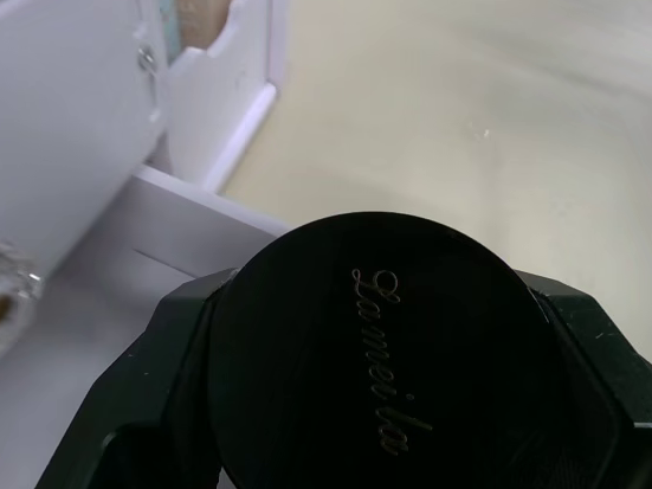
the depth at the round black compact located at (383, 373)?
6.7 cm
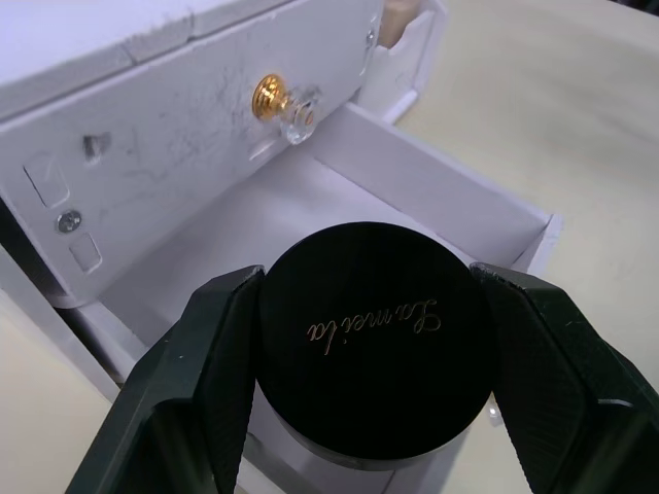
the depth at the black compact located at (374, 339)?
8.0 cm
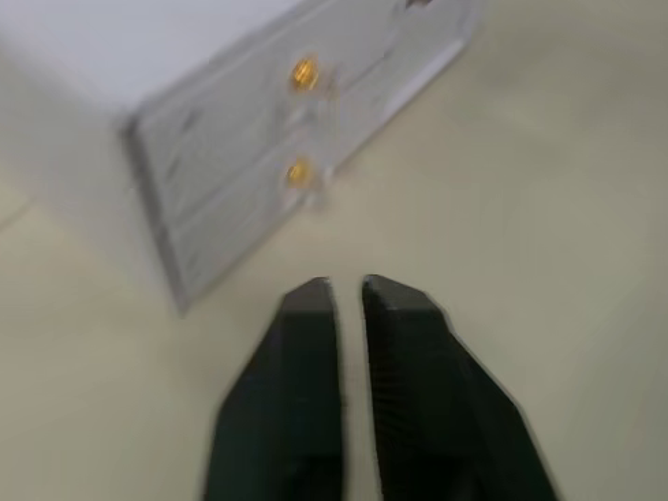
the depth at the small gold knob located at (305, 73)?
22.6 cm
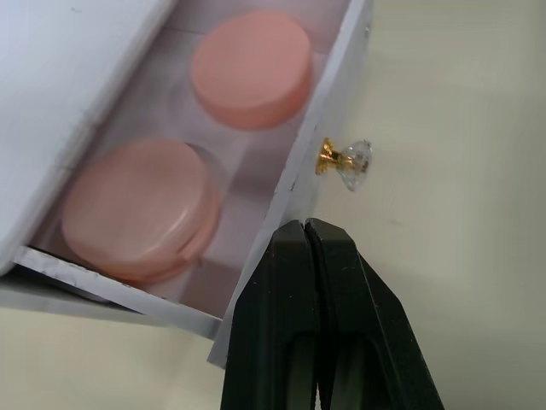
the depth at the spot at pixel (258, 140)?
13.2 cm
